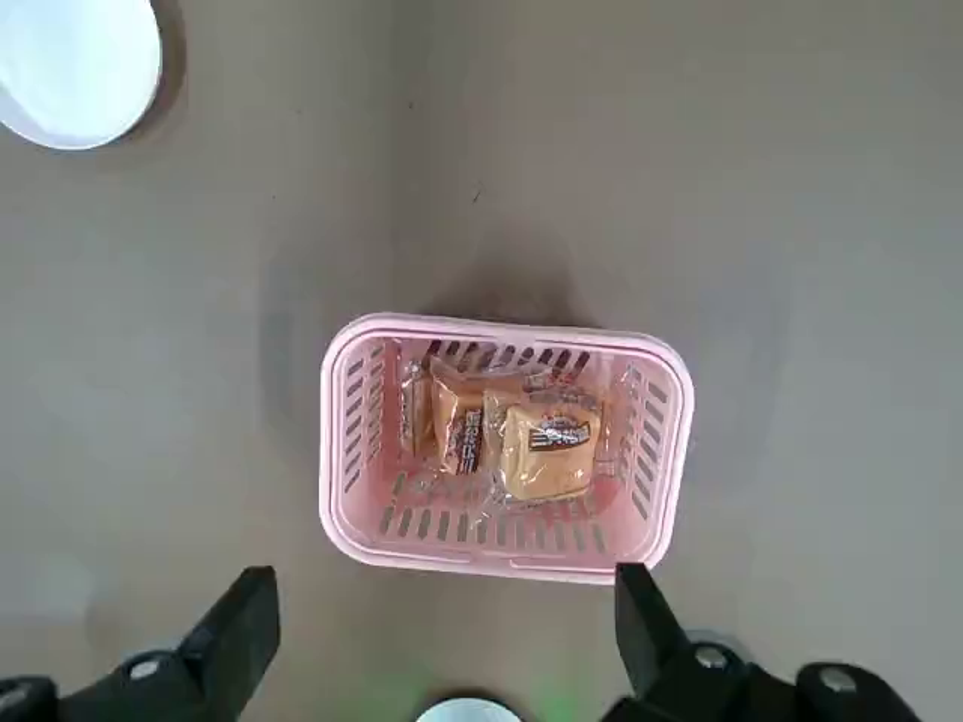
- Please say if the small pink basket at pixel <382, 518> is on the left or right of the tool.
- Left
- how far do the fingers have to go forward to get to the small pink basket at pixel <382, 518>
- 33.8 cm
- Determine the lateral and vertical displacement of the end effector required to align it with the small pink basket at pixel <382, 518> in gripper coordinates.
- Left: 8.0 cm; down: 11.9 cm
